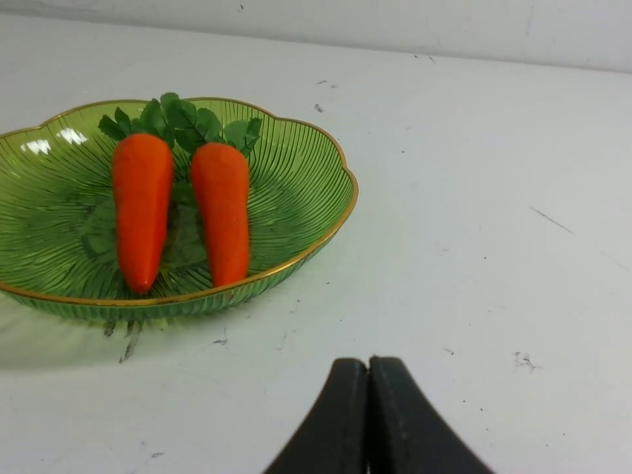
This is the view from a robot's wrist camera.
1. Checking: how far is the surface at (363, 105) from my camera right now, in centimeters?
Looks like 59.4 centimeters.
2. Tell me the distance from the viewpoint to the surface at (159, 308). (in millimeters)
I'd say 295 millimeters.
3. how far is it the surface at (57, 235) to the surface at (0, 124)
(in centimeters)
Roughly 19.7 centimeters.
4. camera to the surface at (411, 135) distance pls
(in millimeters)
Close to 540 millimeters.
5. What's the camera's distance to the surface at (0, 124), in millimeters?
The camera is 528 millimeters from the surface at (0, 124).
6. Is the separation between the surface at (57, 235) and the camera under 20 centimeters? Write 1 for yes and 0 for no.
0
